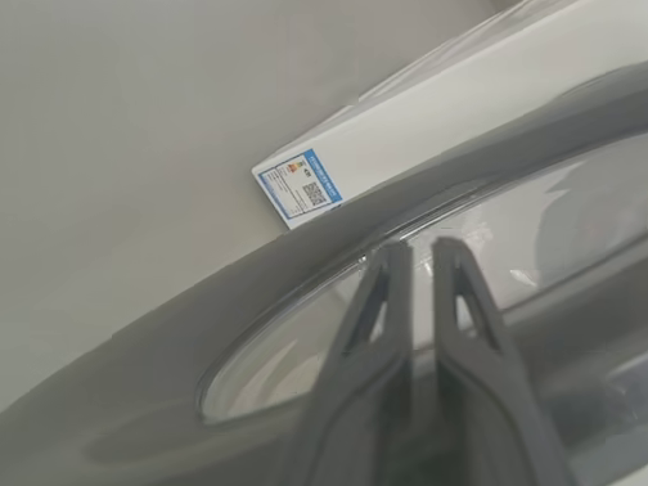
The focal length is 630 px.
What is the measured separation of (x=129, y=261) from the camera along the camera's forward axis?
2.336 ft

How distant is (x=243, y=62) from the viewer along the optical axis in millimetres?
870

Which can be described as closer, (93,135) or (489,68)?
(489,68)

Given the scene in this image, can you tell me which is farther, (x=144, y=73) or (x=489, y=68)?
(x=144, y=73)

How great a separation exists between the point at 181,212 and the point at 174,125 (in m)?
0.109

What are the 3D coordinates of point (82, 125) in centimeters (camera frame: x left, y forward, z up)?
(25.4, 71.4, 12.7)

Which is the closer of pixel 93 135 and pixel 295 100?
pixel 93 135

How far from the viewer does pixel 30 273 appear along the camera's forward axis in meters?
0.648

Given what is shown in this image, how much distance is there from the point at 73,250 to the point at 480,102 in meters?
0.432

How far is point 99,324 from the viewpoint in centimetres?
67.6

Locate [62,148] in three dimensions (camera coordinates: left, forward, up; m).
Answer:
(0.266, 0.695, 0.099)

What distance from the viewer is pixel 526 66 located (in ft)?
1.512

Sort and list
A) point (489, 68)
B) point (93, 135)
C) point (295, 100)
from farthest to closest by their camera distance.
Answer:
point (295, 100), point (93, 135), point (489, 68)

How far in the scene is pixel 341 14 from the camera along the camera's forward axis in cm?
102.2

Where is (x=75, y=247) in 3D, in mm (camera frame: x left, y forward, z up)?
(244, 679, -3)

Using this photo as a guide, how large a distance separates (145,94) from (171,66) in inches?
2.25

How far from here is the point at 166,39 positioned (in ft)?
2.649

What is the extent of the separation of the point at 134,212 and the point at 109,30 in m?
0.222

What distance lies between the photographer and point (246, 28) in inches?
34.90

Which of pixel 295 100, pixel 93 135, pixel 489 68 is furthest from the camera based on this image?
pixel 295 100

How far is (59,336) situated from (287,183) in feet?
0.864

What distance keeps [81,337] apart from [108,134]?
222 millimetres

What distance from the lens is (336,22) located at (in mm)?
1016
